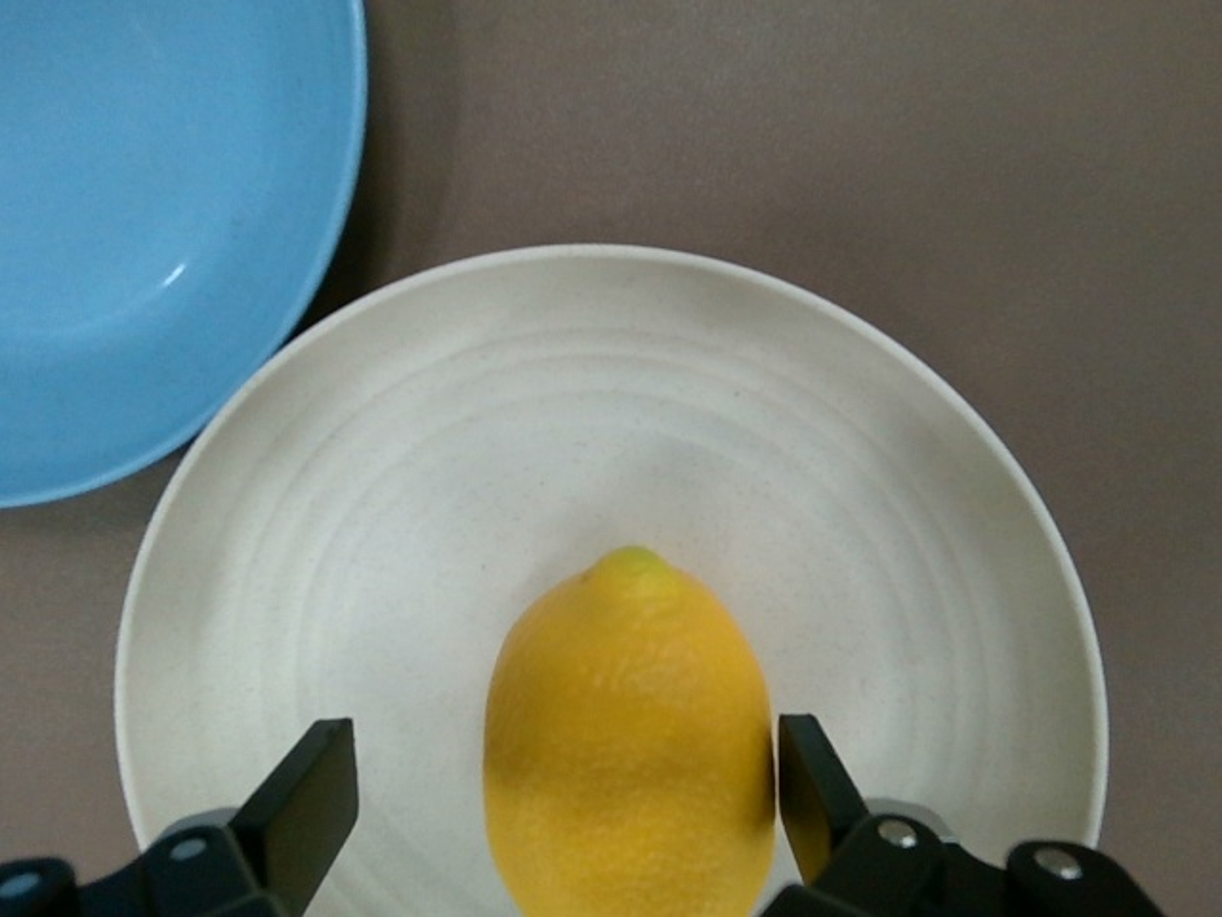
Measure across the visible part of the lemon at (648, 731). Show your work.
True size ≈ 5.8 cm
Edges: (485, 731), (774, 731)
Size in the image = 774 - 485 = 289 px
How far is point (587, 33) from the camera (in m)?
0.175
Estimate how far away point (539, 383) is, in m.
0.174
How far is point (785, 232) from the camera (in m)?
0.178
